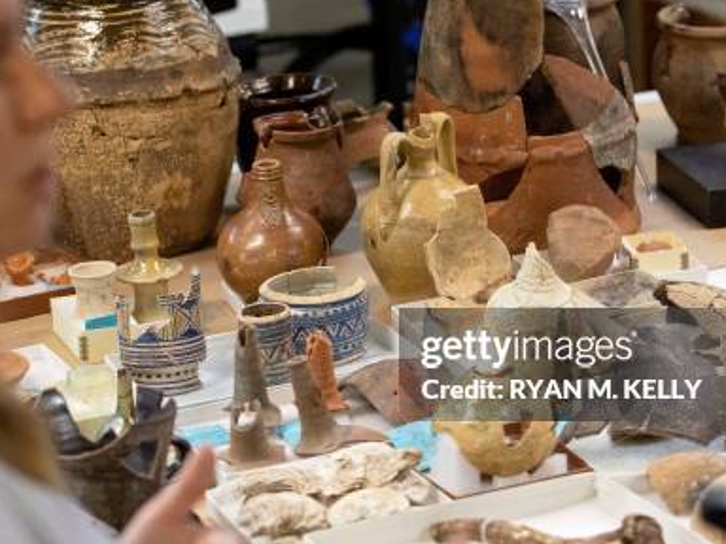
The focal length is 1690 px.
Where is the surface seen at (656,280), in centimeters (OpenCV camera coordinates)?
(38, 1, 219)

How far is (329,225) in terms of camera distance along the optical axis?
2.64 m

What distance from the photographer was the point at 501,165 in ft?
8.42

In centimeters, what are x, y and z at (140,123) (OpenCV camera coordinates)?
(-34, -23, 258)

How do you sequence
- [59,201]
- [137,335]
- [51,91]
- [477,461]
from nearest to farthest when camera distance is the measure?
[51,91] → [477,461] → [137,335] → [59,201]

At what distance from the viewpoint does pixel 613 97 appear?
2.61 meters

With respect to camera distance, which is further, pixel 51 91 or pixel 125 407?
pixel 125 407

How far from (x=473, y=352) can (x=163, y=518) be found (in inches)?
34.4

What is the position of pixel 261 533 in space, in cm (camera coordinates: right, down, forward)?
(-10, 27, 174)

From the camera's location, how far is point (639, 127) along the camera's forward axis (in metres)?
3.23

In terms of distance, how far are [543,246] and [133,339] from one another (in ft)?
2.27

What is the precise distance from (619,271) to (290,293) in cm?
44

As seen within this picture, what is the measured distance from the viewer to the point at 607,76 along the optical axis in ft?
8.80

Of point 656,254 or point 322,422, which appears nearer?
point 322,422

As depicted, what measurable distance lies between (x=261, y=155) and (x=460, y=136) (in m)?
0.31

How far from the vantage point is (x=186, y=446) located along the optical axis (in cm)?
188

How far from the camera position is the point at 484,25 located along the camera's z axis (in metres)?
2.57

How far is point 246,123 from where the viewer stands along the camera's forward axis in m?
2.80

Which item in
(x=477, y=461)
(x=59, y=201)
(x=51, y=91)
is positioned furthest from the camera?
(x=59, y=201)

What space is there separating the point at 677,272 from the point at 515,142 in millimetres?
370

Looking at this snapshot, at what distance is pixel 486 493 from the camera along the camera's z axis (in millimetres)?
1774

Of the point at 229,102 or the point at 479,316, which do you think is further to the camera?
the point at 229,102

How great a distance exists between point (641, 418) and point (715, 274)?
57 cm
